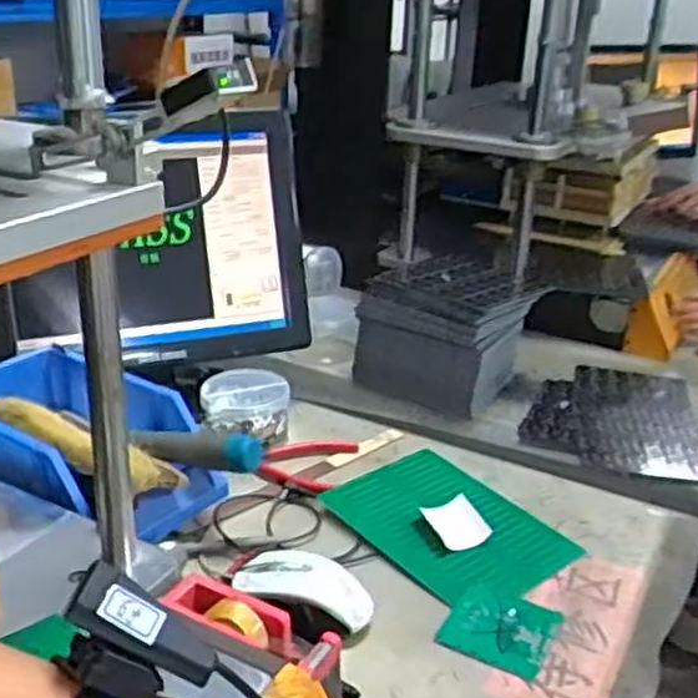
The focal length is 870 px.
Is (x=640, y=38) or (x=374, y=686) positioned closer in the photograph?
(x=374, y=686)

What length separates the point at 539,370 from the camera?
1183 millimetres

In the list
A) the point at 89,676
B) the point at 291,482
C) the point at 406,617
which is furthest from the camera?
the point at 291,482

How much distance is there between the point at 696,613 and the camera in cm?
175.5

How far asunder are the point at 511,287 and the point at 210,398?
0.458 metres

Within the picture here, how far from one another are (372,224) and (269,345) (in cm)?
43.3

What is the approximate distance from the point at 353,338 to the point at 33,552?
1.782 feet

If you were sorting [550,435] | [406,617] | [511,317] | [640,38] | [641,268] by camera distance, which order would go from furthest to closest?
[640,38], [641,268], [511,317], [550,435], [406,617]

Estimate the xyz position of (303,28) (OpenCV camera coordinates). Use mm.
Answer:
(-66, -464, 1253)

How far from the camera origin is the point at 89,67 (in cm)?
48.8

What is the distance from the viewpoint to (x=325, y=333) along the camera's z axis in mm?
1205

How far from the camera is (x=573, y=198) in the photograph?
4.758ft

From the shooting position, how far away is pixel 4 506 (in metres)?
0.729

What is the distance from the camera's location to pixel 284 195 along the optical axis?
0.998 meters

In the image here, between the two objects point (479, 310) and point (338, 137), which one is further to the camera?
point (338, 137)

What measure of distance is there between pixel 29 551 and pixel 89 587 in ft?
1.267

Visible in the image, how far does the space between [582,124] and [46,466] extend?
95.0 cm

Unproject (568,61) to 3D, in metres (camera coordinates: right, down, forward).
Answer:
(0.389, -0.509, 1.548)

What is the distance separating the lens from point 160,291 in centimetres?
96.8

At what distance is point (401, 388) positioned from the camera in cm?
109.5

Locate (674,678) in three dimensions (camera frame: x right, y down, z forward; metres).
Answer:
(0.654, 0.662, 1.757)

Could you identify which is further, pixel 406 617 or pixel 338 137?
pixel 338 137

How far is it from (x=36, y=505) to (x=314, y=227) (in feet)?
2.810
